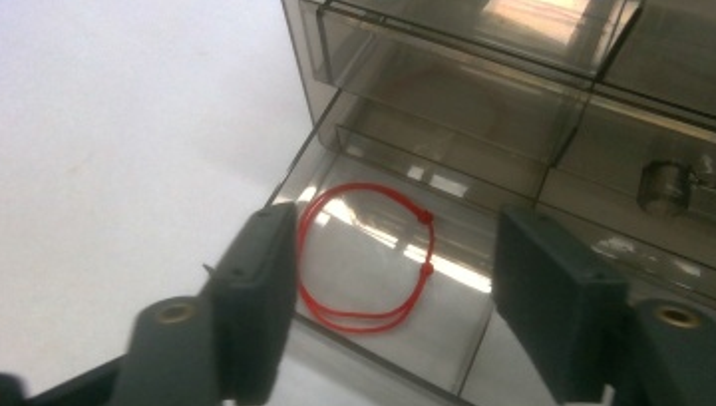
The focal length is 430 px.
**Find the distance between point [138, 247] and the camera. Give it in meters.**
0.162 m

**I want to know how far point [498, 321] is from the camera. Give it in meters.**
0.141 m

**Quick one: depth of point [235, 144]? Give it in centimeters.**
18.0 cm

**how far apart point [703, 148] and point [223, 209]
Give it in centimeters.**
14.7 cm

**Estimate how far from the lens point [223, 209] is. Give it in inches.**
6.6 in

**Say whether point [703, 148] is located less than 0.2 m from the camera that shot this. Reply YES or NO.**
YES

